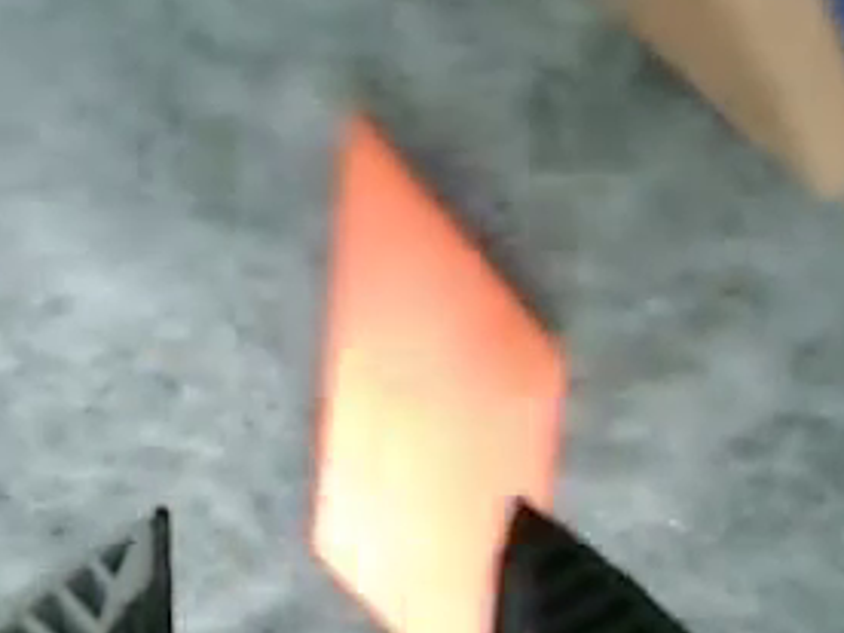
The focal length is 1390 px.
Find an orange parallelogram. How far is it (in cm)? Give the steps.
Pixel: (438, 365)
Edge pixels: (319, 417), (557, 437)
Size in pixels = sqrt((557 - 319)^2 + (437 - 417)^2) = 239 px
Actual size: about 2.7 cm
Distance from the camera = focal length * actual size / size in pixels = 1390 * 2.7 / 239 = 15.7 cm
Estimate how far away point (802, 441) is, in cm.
15.8
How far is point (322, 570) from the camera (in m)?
0.16
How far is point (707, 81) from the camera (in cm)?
13.9
